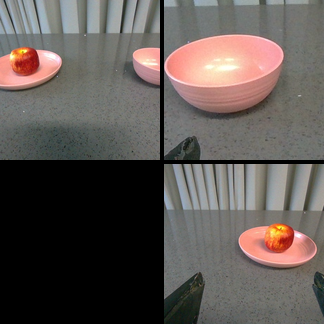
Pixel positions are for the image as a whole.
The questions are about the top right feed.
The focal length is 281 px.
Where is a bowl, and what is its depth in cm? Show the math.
Pixel: (225, 95)
Opposite edges: (169, 78), (280, 70)
Size in the image = √((280 − 169)² + (78 − 70)²) = 111 px
Actual size ≈ 11.5 cm
Depth = focal length × actual size / size in the image = 281 × 11.5 / 111 = 29.1 cm
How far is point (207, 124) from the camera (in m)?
0.31
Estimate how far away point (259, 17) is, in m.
0.62
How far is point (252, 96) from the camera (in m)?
0.29
